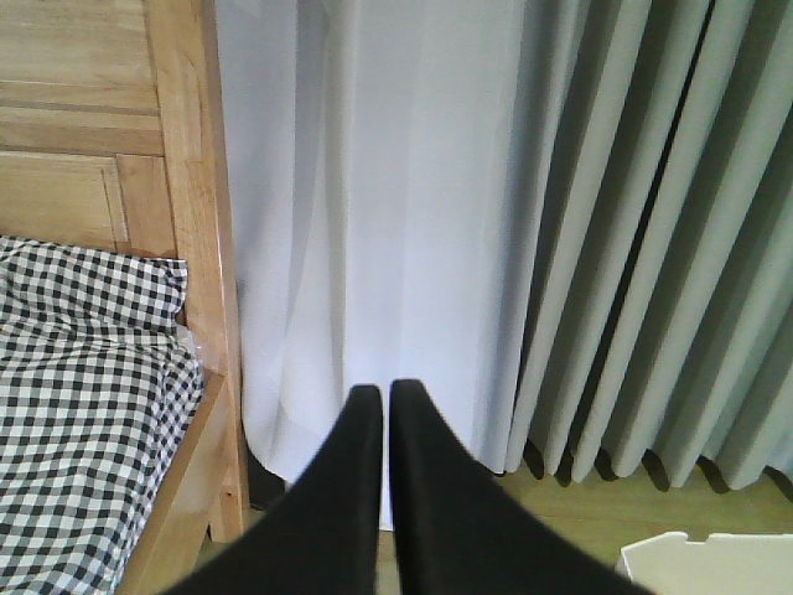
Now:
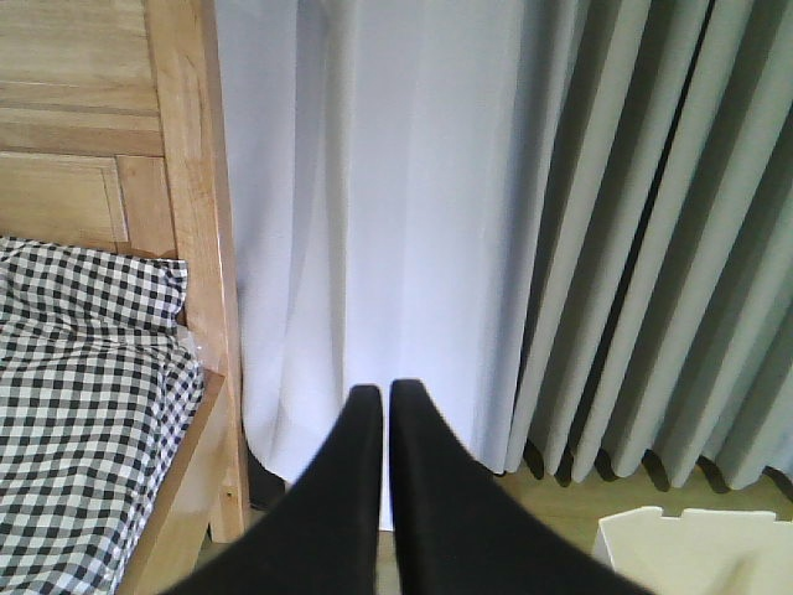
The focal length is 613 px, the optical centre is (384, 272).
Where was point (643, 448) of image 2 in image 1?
[643, 447]
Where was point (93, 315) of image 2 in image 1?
[93, 315]
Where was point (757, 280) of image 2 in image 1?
[758, 280]
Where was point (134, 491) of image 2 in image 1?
[134, 491]
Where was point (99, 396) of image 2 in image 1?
[99, 395]
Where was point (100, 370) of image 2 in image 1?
[100, 369]
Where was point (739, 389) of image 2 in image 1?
[739, 389]
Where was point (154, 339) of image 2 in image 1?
[154, 338]
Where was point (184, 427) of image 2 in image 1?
[183, 426]
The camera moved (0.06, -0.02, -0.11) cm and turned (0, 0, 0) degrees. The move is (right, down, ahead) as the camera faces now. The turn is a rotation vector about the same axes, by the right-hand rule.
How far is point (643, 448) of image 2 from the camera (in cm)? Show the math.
In image 1: (643, 447)
Lens distortion: small
Corrected for the turn = (643, 447) rotated by (0, 0, 0) degrees = (643, 447)
Disparity in y = 447 − 448 = -1 px, too small to triangulate
Depth by eye ≈ 128.5 cm
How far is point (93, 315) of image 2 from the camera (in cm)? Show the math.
In image 1: (93, 315)
Lens distortion: small
Corrected for the turn = (93, 315) rotated by (0, 0, 0) degrees = (93, 315)
Disparity in x = 93 − 93 = 0 px, too small to triangulate
Depth by eye ≈ 81.7 cm
